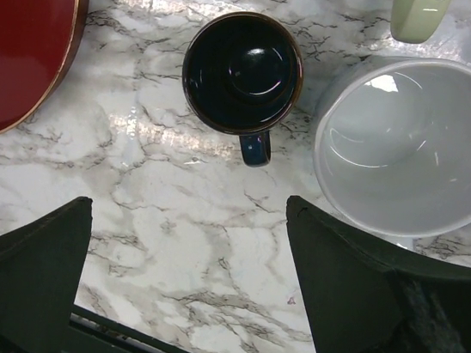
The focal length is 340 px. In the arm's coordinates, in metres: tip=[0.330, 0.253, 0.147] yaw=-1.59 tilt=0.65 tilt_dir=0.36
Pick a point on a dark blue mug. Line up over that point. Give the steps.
Dark blue mug: at (242, 68)
Spot straight below the gripper: (239, 141)
Error right in the image ≈ 0.004 m
Error up in the image ≈ 0.057 m
Image right, in the arm's axes = (cos(yaw), sin(yaw)) = (cos(-1.59), sin(-1.59)) = (-0.019, -1.000)
Image up, in the arm's axes = (-sin(yaw), cos(yaw)) = (1.000, -0.019)
Move = error right * image right + error up * image up = 0.004 * (-0.019, -1.000) + 0.057 * (1.000, -0.019) = (0.057, -0.005) m
Goal = tip + move = (0.330, 0.253) + (0.057, -0.005) = (0.387, 0.248) m
Distance to move = sqrt(0.057^2 + (-0.005)^2) = 0.057 m
Lined up before the move (within 0.02 m)? 0.057 >= 0.02, so no
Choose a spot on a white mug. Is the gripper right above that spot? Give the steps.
White mug: at (394, 118)
Spot straight below the gripper: (239, 141)
Error right in the image ≈ 0.110 m
Error up in the image ≈ 0.021 m
Image right, in the arm's axes = (cos(yaw), sin(yaw)) = (cos(-1.59), sin(-1.59)) = (-0.019, -1.000)
Image up, in the arm's axes = (-sin(yaw), cos(yaw)) = (1.000, -0.019)
Move = error right * image right + error up * image up = 0.110 * (-0.019, -1.000) + 0.021 * (1.000, -0.019) = (0.019, -0.110) m
Goal = tip + move = (0.330, 0.253) + (0.019, -0.110) = (0.349, 0.143) m
Distance to move = sqrt(0.019^2 + (-0.110)^2) = 0.112 m
Lined up (within 0.02 m)? 0.112 >= 0.02, so no
